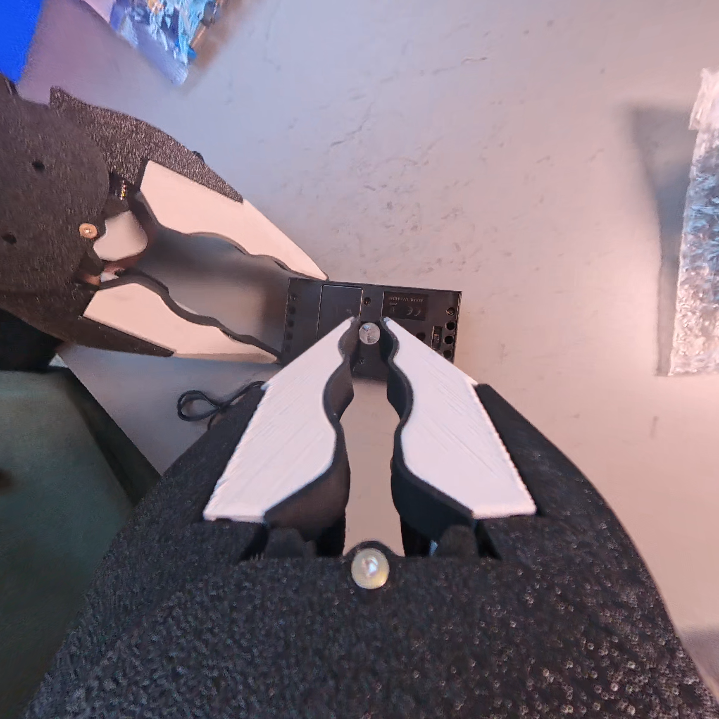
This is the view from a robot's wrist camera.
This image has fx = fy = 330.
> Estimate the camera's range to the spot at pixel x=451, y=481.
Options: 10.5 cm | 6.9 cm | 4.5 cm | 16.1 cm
6.9 cm
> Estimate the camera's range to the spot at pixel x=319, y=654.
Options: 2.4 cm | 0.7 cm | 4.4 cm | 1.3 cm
4.4 cm
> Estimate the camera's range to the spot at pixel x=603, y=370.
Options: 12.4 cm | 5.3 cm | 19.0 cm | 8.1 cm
19.0 cm
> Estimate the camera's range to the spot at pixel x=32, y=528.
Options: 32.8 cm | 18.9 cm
18.9 cm
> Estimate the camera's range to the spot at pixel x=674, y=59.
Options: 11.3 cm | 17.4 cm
17.4 cm
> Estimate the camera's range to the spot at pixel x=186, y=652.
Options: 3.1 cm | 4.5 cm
4.5 cm
